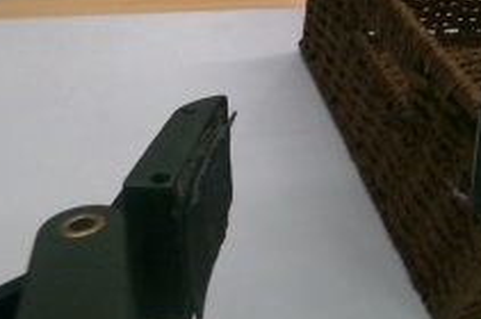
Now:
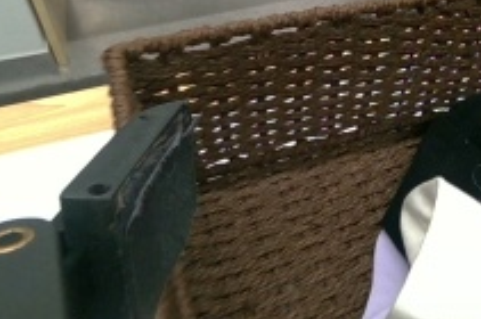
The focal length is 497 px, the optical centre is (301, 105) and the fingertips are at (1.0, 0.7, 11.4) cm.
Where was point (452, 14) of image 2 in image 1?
out of view
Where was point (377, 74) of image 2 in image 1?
out of view
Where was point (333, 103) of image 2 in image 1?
[449, 0]
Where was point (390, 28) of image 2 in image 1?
out of view
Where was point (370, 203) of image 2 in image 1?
[473, 76]
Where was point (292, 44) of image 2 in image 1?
out of view
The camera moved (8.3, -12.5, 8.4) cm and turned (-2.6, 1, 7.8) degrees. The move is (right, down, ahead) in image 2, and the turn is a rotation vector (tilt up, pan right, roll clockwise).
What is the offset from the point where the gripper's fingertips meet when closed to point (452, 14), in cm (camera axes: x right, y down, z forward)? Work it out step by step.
Same point in image 1: out of view, so can't triangulate
Depth ≈ 32.0 cm
Right of the camera = (x − centre x) × depth ÷ focal length = (452 − 301) × 32.0 ÷ 497 = 9.7 cm
Down from the camera = (y − centre y) × depth ÷ focal length = (14 − 105) × 32.0 ÷ 497 = -5.9 cm
From the fingertips = (right, down, depth) − fingertips = (9.7, -5.9, 32.0) − (1.0, 0.7, 11.4) = (8.7, -6.6, 20.6) cm
Is that point where the fingertips would close? no
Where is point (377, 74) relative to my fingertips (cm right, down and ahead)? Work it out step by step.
Same point in image 1: out of view, so can't triangulate
Depth ≈ 33.2 cm
Right of the camera = (x − centre x) × depth ÷ focal length = (377 − 301) × 33.2 ÷ 497 = 5.1 cm
Down from the camera = (y − centre y) × depth ÷ focal length = (74 − 105) × 33.2 ÷ 497 = -2.1 cm
From the fingertips = (right, down, depth) − fingertips = (5.1, -2.1, 33.2) − (1.0, 0.7, 11.4) = (4.1, -2.8, 21.8) cm
Is that point where the fingertips would close? no
